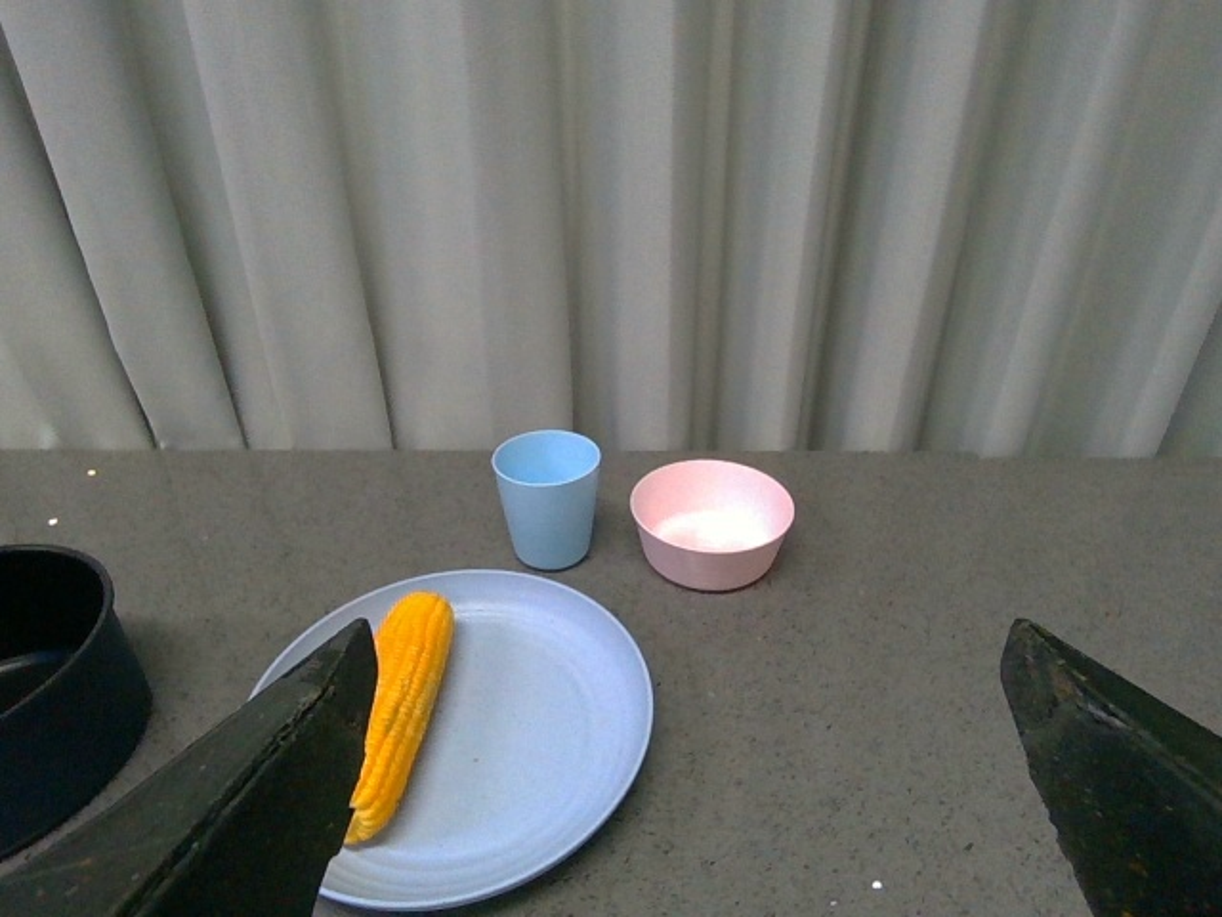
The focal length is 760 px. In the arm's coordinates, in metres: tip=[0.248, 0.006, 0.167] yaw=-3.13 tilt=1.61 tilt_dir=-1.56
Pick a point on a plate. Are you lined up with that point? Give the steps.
Plate: pixel (535, 726)
Spot straight below the gripper: below the picture
Error right in the picture ≈ -0.060 m
Error up in the picture ≈ 0.234 m
Picture right, in the arm's axes = (cos(yaw), sin(yaw)) = (cos(-3.13), sin(-3.13)) = (-1.000, -0.012)
Picture up, in the arm's axes = (-sin(yaw), cos(yaw)) = (0.012, -1.000)
Move = error right * picture right + error up * picture up = -0.060 * (-1.000, -0.012) + 0.234 * (0.012, -1.000) = (0.063, -0.233) m
Target = tip + move = (0.248, 0.006) + (0.063, -0.233) = (0.311, -0.227) m
Length of the move = sqrt(0.063^2 + (-0.233)^2) = 0.241 m
Lined up (within 0.02 m)? 0.241 >= 0.02, so no
